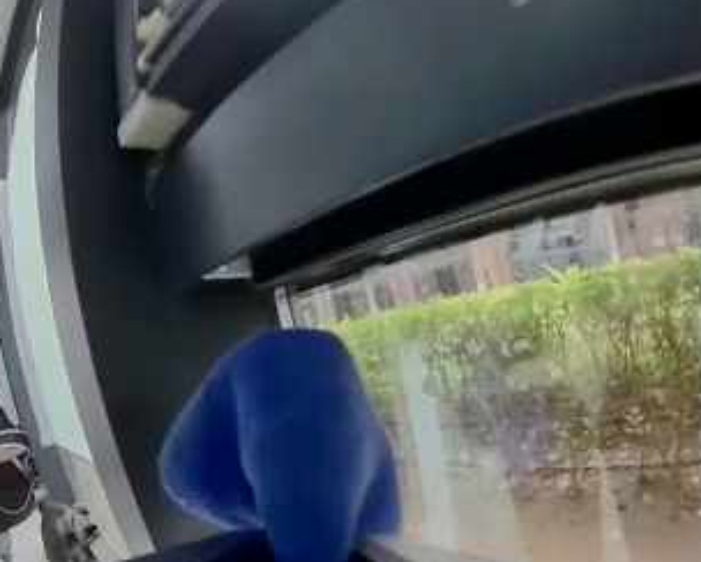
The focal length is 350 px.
**Determine the distance from the crumpled blue fabric cloth at pixel x=280, y=457 to the spot at pixel x=349, y=268.**
0.129 m.

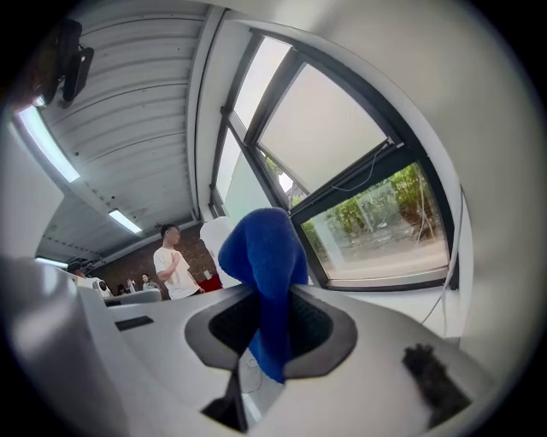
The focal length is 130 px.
**Determine the distance from the cloth at pixel x=266, y=248 to the spot at pixel x=325, y=262.**
1.112 m.

